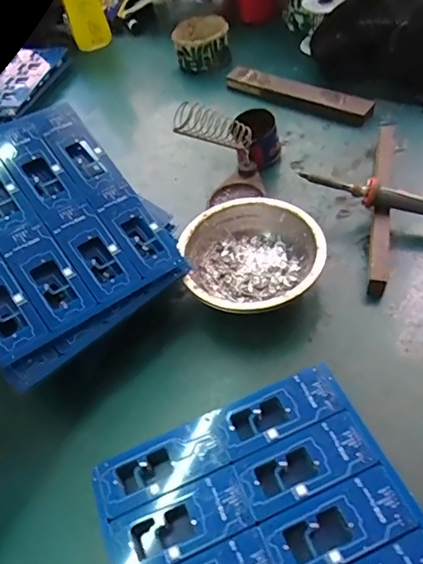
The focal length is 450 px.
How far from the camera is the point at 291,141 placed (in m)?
0.545

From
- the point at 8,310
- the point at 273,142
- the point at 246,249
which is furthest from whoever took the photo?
the point at 273,142

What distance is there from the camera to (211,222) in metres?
0.439

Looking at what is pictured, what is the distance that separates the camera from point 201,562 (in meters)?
0.282

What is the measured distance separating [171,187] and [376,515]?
0.427m

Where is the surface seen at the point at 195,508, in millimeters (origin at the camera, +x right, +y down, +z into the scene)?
(-10, 151, 300)

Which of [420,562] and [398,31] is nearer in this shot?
[420,562]

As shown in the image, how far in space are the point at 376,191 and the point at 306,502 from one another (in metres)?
0.280

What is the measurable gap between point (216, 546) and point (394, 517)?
0.113 m

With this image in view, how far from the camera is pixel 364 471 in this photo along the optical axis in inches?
11.73

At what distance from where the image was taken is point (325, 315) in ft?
1.321

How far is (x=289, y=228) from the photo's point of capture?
43.1 cm

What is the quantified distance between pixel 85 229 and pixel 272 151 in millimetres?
249

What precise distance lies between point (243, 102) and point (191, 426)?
45.4 cm

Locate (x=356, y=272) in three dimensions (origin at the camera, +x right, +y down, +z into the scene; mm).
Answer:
(135, -9, 418)

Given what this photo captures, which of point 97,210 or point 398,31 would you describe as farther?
point 398,31

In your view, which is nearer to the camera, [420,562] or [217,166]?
[420,562]

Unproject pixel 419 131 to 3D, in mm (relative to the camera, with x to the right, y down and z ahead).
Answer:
(239, -173, 517)

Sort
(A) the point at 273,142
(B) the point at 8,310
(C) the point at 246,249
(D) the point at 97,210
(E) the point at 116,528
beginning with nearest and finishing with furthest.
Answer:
1. (E) the point at 116,528
2. (B) the point at 8,310
3. (D) the point at 97,210
4. (C) the point at 246,249
5. (A) the point at 273,142

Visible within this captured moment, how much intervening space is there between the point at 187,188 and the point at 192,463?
0.355 metres

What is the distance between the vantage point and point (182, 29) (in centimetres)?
68.0

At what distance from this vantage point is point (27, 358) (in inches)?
13.14

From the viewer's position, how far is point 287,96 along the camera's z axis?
58.5 centimetres
